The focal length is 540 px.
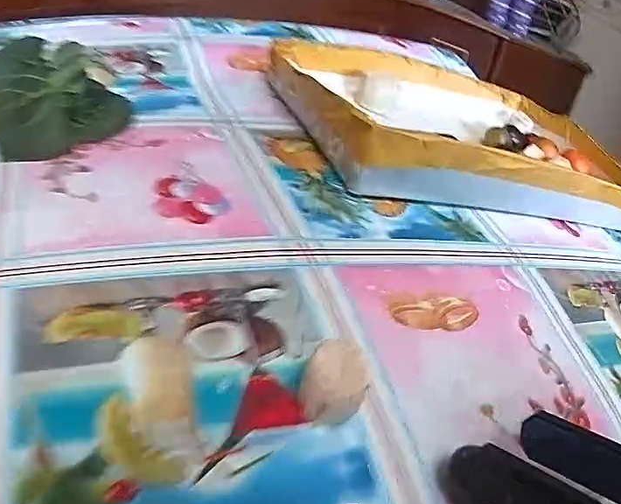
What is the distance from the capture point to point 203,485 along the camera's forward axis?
158 mm

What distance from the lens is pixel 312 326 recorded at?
0.23 m

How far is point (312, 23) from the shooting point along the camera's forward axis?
50.12 inches

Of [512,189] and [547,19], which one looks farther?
[547,19]

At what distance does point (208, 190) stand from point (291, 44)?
0.21 metres

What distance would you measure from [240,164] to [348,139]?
0.07 m

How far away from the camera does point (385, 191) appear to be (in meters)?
0.32

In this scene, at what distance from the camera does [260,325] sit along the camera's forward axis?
0.22 meters

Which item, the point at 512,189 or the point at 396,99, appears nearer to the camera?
the point at 512,189

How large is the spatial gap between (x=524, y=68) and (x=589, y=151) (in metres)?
1.09

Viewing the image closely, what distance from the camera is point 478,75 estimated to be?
1.42 m

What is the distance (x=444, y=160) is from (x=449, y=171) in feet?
0.03

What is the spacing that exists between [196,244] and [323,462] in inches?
4.74

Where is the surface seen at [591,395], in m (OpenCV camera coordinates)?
(0.152, 0.063, 0.249)

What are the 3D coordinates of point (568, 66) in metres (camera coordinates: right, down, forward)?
(0.815, -0.589, 1.446)

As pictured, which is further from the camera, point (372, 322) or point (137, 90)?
point (137, 90)

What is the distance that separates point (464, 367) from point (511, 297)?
0.241 ft

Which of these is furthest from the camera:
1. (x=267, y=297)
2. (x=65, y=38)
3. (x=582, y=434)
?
(x=65, y=38)

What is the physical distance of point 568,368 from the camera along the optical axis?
0.848 ft

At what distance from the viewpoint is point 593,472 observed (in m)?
0.15

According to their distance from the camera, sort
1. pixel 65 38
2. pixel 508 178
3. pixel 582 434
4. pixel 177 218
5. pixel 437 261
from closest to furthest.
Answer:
pixel 582 434, pixel 177 218, pixel 437 261, pixel 508 178, pixel 65 38

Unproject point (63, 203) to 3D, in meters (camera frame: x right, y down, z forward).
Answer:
(-0.123, -0.028, 0.254)

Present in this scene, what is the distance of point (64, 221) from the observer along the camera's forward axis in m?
0.24
